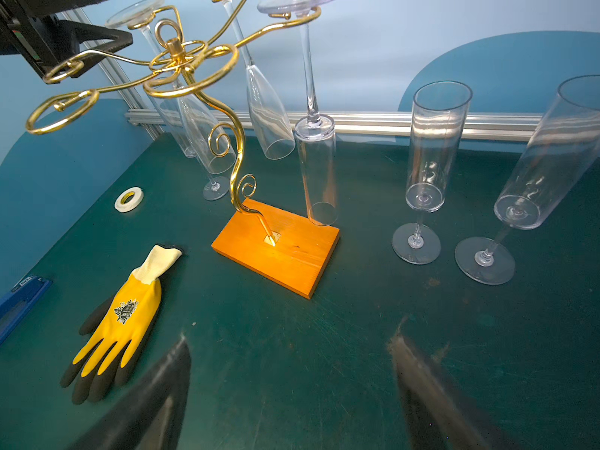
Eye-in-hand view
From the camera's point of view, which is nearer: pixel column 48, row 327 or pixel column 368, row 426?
pixel column 368, row 426
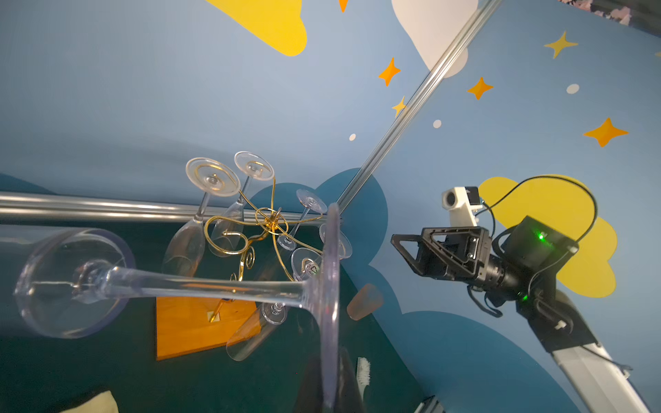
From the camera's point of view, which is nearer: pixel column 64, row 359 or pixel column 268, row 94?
pixel column 64, row 359
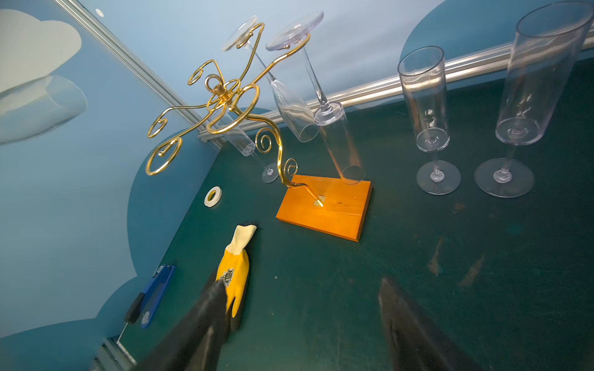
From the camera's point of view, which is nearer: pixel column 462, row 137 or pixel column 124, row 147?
pixel column 462, row 137
